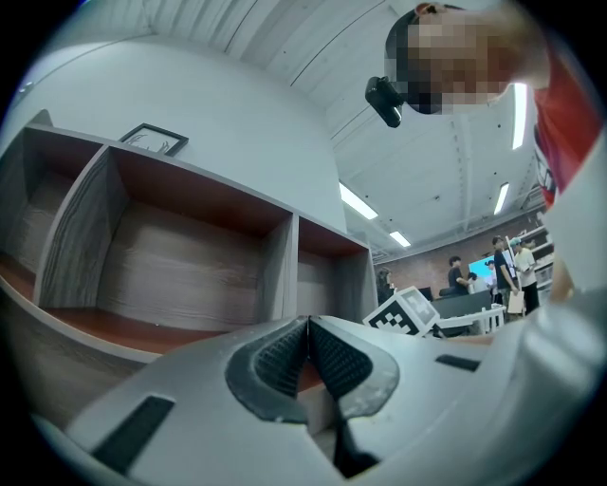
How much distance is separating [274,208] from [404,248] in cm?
518.4

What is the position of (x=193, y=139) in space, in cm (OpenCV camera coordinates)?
(-30.9, -29.1, 28.9)

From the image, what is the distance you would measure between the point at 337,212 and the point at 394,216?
122.25 inches

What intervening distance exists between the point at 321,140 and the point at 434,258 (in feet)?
16.332

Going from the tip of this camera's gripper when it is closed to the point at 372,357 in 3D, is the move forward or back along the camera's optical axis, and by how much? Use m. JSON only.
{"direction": "back", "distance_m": 0.059}

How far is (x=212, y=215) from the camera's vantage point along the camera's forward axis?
0.237 meters

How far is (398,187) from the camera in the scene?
2175 mm

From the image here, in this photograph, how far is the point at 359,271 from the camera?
15.02 inches

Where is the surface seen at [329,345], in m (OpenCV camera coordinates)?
(0.016, 0.066, 0.079)

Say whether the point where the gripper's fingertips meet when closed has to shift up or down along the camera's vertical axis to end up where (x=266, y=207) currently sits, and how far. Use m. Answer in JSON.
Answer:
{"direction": "up", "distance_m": 0.110}

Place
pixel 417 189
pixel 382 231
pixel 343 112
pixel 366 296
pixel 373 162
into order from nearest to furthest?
pixel 366 296 → pixel 343 112 → pixel 373 162 → pixel 417 189 → pixel 382 231

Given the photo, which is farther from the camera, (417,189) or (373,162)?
(417,189)

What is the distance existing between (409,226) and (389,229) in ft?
1.781

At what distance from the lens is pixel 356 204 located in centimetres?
203.7

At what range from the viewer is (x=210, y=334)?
184 mm

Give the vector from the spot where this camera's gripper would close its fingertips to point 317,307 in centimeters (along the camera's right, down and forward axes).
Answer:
(2.8, 12.5, 26.4)

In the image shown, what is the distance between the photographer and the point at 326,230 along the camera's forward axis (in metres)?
0.291

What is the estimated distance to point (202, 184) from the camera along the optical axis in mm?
168

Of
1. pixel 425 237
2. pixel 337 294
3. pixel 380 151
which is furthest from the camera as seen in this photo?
pixel 425 237

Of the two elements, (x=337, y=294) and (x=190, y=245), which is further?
(x=337, y=294)

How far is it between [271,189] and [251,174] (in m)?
0.074

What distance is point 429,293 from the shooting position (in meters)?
3.136

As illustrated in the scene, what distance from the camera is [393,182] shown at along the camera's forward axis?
2.100m

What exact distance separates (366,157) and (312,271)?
2039 millimetres

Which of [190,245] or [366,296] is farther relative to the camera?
[366,296]

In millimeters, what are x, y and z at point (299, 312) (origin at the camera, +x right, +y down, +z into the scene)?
(-12, 176, 336)

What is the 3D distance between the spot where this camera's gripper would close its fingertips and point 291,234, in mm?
128
